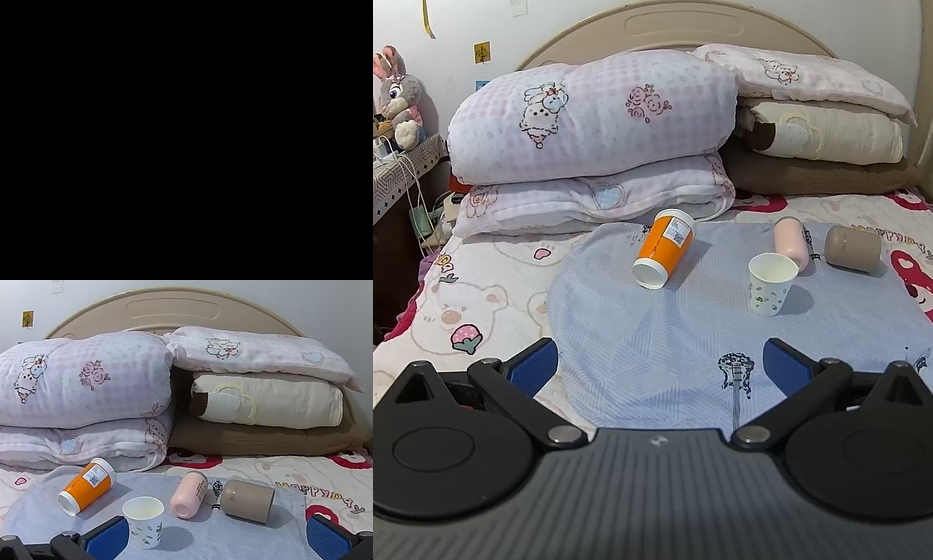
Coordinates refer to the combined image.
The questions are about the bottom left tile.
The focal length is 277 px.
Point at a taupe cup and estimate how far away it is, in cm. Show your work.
Pixel: (247, 500)
Edge pixels: (221, 494), (270, 507)
Size in pixels = √((270 − 221)² + (507 − 494)²) = 51 px
True size ≈ 10.8 cm
Distance = focal length × true size / size in pixels = 277 × 10.8 / 51 = 58.7 cm
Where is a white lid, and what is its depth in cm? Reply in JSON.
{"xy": [106, 468], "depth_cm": 60.6}
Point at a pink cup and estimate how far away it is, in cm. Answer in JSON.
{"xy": [188, 499], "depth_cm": 56.1}
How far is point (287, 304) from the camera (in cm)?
113.3
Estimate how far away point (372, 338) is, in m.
1.205
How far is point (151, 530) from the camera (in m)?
0.472
